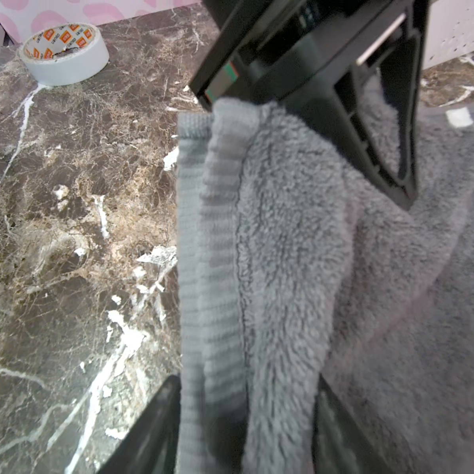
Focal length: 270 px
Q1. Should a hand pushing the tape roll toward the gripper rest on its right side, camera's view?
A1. No.

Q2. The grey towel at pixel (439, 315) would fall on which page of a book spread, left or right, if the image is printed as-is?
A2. Right.

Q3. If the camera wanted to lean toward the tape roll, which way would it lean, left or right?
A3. Left.

